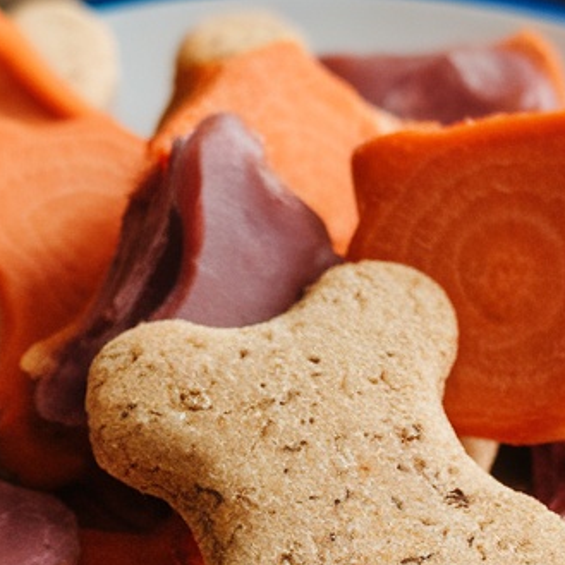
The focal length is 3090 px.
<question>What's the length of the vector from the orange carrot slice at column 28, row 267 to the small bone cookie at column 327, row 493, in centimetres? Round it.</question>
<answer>6 cm</answer>
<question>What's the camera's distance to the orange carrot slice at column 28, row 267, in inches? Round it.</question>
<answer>16 in</answer>
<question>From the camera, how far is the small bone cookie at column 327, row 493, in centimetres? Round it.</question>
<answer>35 cm</answer>
